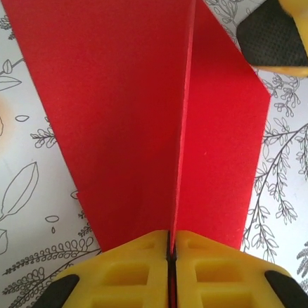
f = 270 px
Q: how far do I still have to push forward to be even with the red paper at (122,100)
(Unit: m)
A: The red paper at (122,100) is 0.051 m ahead.
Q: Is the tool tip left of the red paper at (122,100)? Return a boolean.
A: false
